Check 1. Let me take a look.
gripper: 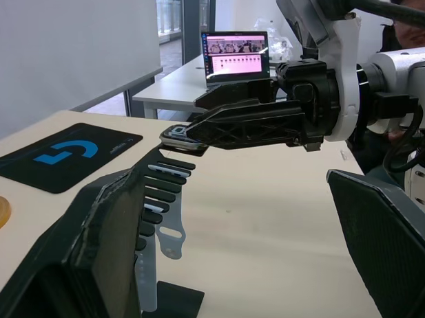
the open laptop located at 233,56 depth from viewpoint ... 110 cm.
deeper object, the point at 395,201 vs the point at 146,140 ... The point at 146,140.
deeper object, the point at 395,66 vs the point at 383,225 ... The point at 395,66.
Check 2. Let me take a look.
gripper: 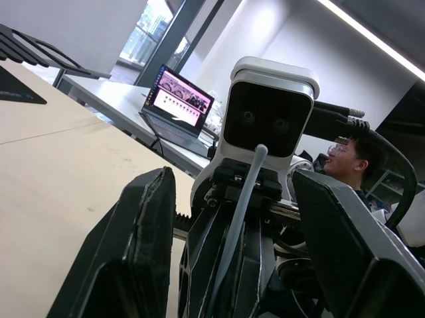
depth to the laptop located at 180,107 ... 122 cm.
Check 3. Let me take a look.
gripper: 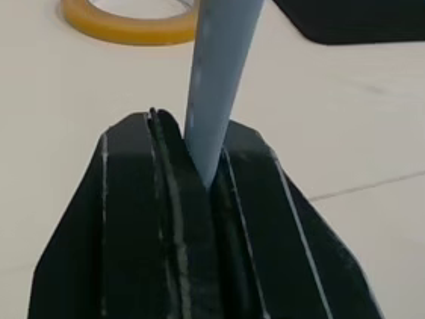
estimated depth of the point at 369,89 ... 35 cm.
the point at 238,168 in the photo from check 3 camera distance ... 7 cm.
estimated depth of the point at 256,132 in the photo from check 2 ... 14 cm.
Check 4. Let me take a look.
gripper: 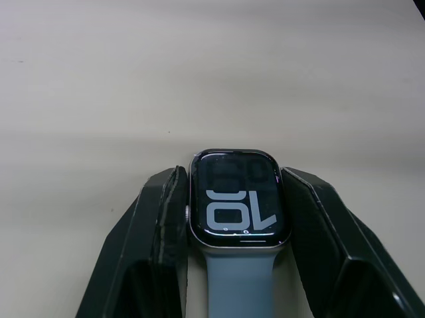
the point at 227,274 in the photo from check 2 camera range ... 8 cm.
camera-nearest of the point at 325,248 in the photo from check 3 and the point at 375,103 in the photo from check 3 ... The point at 325,248 in the photo from check 3.
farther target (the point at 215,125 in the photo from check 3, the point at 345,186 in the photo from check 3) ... The point at 345,186 in the photo from check 3.
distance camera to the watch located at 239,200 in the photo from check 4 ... 9 cm.
